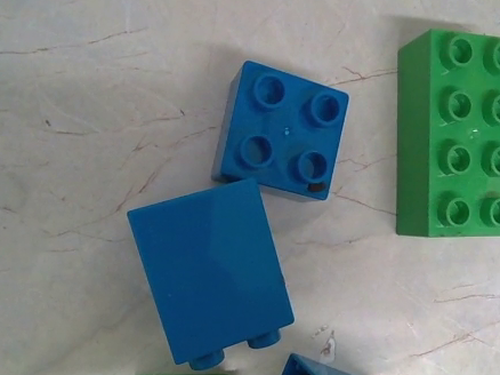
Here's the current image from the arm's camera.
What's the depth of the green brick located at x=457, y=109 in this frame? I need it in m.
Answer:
The green brick located at x=457, y=109 sits about 0.139 m away.
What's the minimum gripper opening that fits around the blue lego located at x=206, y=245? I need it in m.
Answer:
It's about 0.031 m across.
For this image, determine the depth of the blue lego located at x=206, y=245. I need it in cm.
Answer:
Close to 10.7 cm.
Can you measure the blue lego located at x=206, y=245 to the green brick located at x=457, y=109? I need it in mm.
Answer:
Around 90 mm, point to point.
